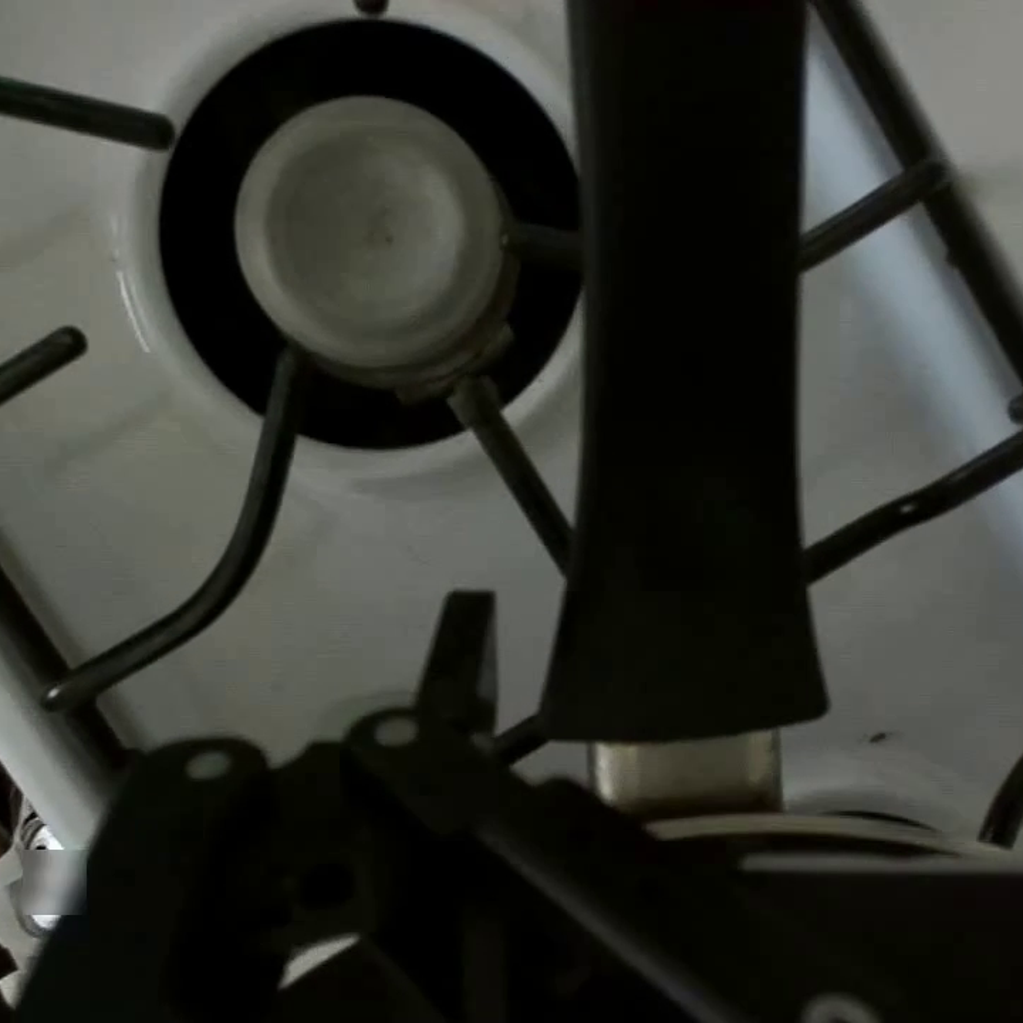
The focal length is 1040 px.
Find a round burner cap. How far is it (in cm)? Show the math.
Position in the image: (368, 193)
Opposite edges: (370, 97), (370, 370)
Apparent size = 370 - 97 = 273 px
Actual size: about 6.1 cm
Distance from the camera = focal length * actual size / apparent size = 1040 * 6.1 / 273 = 23.2 cm
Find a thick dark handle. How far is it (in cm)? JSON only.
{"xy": [684, 644], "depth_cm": 16.3}
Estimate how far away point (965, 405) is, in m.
0.261
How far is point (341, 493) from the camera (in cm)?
25.6
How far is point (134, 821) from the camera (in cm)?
9.9
